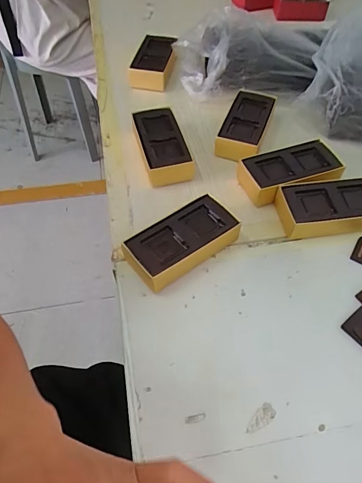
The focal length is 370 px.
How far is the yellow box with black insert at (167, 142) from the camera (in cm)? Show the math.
Edges: (151, 109), (175, 183)
Physical span ≈ 10.1 cm
Span in the image = √((175 − 151)² + (183 − 109)²) = 78 px
Distance = focal length × physical span / span in the image = 370 × 10.1 / 78 = 47.9 cm
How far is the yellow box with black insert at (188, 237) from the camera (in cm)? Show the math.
Edges: (135, 272), (228, 210)
Physical span ≈ 11.6 cm
Span in the image = √((228 − 135)² + (272 − 210)²) = 112 px
Distance = focal length × physical span / span in the image = 370 × 11.6 / 112 = 38.3 cm
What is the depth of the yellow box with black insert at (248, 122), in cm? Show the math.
Edges: (256, 93), (232, 160)
Physical span ≈ 9.7 cm
Span in the image = √((256 − 232)² + (160 − 93)²) = 71 px
Distance = focal length × physical span / span in the image = 370 × 9.7 / 71 = 50.5 cm
